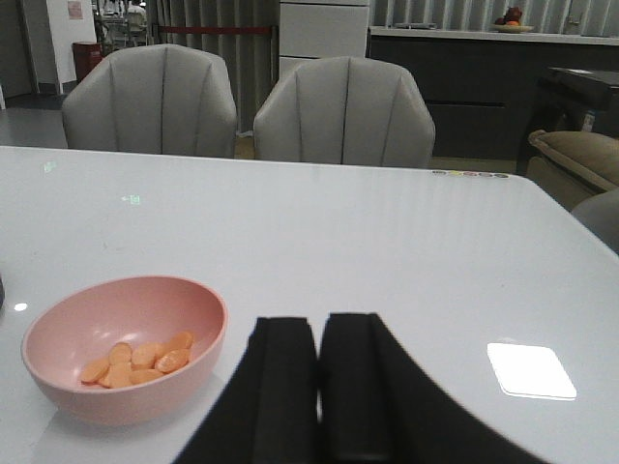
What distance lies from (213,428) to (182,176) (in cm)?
77.5

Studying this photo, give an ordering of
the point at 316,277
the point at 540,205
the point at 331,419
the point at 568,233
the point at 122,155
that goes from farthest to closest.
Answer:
the point at 122,155 > the point at 540,205 > the point at 568,233 > the point at 316,277 > the point at 331,419

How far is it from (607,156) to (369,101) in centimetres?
66.0

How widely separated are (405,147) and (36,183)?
842 mm

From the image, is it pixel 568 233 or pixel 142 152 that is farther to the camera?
pixel 142 152

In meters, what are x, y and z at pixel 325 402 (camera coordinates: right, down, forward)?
(0.004, 0.035, 0.093)

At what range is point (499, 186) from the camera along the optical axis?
2.729 feet

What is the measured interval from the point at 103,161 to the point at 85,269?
1.363ft

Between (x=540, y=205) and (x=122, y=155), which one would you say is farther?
(x=122, y=155)

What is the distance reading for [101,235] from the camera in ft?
1.958

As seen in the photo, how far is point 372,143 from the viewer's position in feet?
4.255

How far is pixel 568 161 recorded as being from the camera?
1398 mm

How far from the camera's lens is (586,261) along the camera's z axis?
1.920 feet

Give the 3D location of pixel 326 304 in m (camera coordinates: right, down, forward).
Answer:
(0.020, 0.084, 0.474)

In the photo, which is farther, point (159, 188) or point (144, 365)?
point (159, 188)

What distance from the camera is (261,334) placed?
111mm

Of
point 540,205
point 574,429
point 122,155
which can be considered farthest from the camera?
point 122,155

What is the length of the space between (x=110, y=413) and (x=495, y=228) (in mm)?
546

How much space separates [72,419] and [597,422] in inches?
14.75

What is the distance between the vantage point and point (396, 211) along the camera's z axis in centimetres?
70.9

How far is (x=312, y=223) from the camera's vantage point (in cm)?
65.7

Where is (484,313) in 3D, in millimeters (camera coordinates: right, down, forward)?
(175, 92, 473)

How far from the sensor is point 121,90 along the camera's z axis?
1.346 meters
